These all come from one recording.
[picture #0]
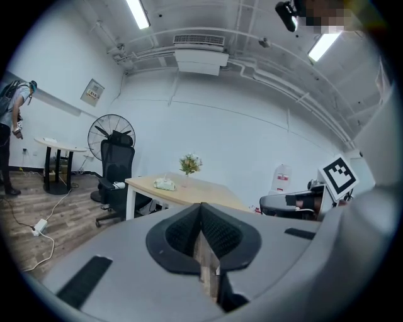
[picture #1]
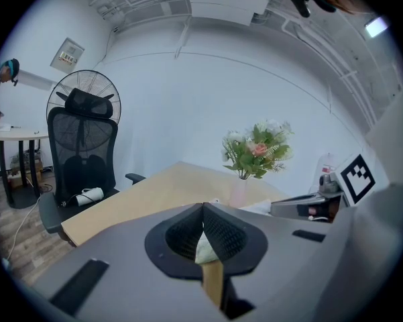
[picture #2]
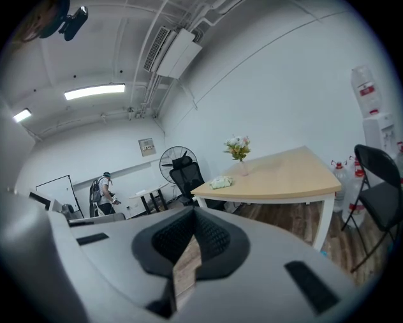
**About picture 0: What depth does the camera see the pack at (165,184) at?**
About 68 centimetres.

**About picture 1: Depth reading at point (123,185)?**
About 116 centimetres.

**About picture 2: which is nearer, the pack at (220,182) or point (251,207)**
The pack at (220,182).

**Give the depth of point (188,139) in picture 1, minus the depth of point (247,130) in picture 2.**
-25 centimetres.

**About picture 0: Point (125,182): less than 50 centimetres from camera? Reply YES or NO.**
NO.

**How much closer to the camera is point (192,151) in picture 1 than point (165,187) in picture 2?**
182 centimetres.

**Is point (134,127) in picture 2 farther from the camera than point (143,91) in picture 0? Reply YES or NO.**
YES.

